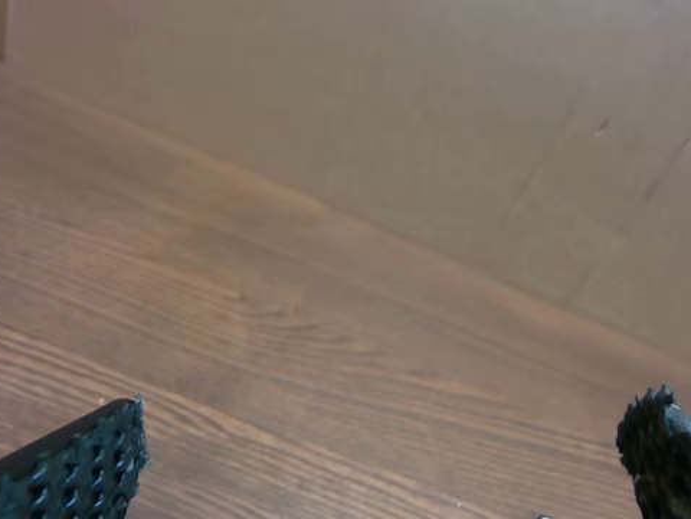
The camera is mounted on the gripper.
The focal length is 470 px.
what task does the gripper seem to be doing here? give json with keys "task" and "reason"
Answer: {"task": "unclear", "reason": "the fingers are wide apart with nothing held between them, so no particular task can be made out"}
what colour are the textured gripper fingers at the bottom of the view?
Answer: they're a very dark green, almost black.
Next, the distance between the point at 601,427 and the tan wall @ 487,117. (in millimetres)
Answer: 365
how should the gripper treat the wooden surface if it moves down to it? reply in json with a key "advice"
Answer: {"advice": "come down slowly and touch it lightly so the fingertips don't scrape or press hard into the wood"}
